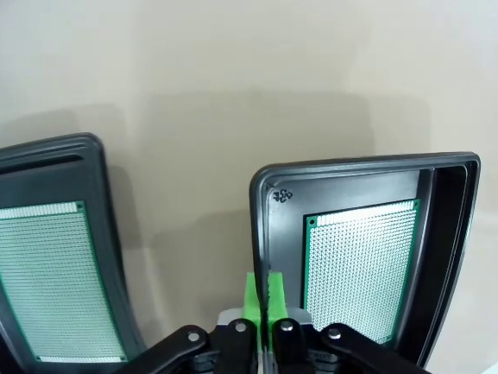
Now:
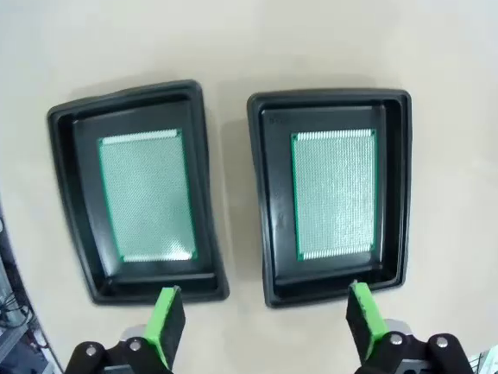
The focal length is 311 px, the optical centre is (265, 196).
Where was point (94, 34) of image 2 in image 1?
out of view
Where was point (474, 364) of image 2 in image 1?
out of view
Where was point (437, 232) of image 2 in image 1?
hidden
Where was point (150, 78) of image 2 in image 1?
[38, 124]
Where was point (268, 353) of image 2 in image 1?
out of view
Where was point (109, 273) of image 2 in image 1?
[26, 373]
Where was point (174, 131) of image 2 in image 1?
[74, 205]
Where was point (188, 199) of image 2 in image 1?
[104, 293]
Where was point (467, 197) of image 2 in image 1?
hidden
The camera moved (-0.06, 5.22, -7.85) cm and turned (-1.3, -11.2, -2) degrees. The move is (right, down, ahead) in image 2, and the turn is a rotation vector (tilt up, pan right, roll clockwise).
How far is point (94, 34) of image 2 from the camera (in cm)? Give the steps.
In image 1: out of view, so can't triangulate
Depth ≈ 22.5 cm
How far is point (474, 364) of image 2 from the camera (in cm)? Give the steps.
In image 1: out of view, so can't triangulate
Depth ≈ 57.2 cm
